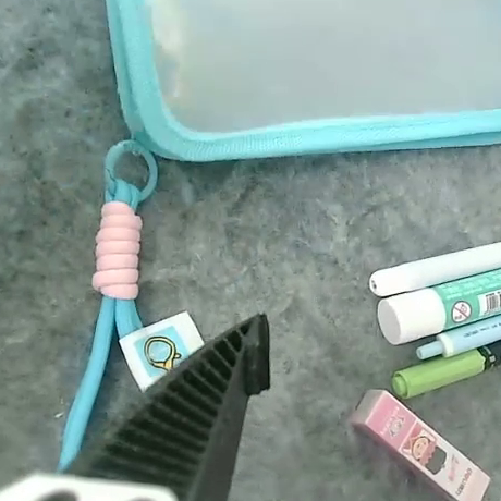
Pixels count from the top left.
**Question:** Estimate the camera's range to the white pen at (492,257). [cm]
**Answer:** 22.4 centimeters

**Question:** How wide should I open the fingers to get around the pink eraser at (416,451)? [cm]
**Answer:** 1.7 centimeters

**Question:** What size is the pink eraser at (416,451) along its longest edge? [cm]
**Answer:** 6.2 centimeters

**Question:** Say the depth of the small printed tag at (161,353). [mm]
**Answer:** 181 millimeters

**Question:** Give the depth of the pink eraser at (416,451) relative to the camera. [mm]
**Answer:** 190 millimeters

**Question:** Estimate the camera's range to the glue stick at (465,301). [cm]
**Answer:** 20.7 centimeters

